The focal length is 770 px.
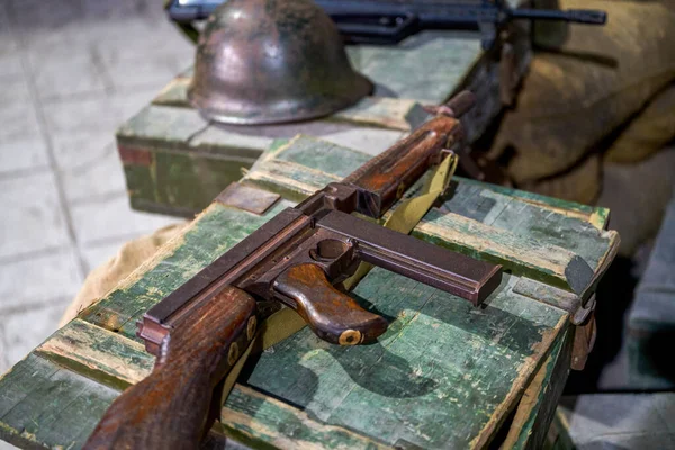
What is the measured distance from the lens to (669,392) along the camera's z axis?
193cm

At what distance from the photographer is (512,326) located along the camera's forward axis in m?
1.30

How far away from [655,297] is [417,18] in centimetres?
132

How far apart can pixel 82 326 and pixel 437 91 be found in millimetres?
1463

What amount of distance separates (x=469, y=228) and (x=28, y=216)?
259cm

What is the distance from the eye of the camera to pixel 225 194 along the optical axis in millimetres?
1669

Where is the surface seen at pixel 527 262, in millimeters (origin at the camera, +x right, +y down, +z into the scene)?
(355, 71, 1436)

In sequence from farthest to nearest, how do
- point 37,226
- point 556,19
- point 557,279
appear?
point 37,226, point 556,19, point 557,279

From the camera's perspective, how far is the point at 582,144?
3418mm

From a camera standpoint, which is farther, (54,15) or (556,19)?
(54,15)

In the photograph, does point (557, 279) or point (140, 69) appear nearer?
point (557, 279)

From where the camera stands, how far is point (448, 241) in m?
1.50

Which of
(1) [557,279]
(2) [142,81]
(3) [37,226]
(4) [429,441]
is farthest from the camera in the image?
(2) [142,81]

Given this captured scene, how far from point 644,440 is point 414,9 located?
1.66 meters

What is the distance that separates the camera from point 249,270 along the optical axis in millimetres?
1206

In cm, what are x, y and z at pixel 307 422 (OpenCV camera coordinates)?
(-4, 29, 112)

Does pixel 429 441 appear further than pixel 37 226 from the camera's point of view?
No

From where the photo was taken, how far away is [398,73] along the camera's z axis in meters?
2.57

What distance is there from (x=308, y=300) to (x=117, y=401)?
1.01 ft

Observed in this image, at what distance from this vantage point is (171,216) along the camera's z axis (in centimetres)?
234

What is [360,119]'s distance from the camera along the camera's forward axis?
85.9 inches

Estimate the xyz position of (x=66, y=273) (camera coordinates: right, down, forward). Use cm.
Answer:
(-114, 21, 324)

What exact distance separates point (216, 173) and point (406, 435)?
1.23 metres
